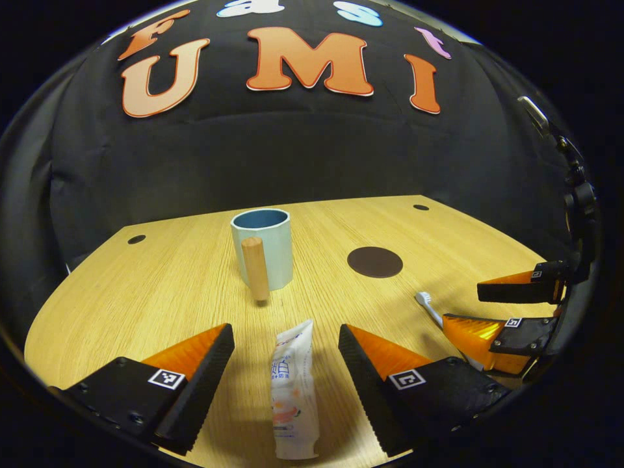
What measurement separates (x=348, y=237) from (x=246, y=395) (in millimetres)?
364

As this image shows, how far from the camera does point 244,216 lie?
0.286 meters

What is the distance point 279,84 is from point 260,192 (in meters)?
0.378

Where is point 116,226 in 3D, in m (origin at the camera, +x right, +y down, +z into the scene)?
(-0.712, -0.039, 0.513)

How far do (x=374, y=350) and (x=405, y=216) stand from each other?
504 mm

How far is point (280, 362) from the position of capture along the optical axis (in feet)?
0.503

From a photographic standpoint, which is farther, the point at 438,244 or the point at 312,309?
the point at 438,244

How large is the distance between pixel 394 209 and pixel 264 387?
0.583 metres

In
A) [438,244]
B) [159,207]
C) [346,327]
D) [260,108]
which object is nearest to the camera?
[346,327]

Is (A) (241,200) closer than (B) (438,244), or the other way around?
(B) (438,244)

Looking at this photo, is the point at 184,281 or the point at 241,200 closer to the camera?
the point at 184,281

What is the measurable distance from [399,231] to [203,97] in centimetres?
64.1

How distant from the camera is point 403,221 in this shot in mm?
507

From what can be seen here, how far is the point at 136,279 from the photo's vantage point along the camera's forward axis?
27.3 centimetres

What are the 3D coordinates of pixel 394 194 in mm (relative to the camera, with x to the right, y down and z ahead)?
(312, -169, 727)

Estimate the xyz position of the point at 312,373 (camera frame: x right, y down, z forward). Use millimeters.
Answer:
(7, 155, 161)

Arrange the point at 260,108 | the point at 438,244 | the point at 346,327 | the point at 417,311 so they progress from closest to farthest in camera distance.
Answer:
the point at 346,327 → the point at 417,311 → the point at 438,244 → the point at 260,108

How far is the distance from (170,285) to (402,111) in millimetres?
837

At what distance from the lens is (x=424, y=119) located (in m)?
0.572

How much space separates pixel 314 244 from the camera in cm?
40.2

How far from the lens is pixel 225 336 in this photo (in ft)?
0.384

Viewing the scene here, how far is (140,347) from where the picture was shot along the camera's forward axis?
15.1 cm

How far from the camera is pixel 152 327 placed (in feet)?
0.612
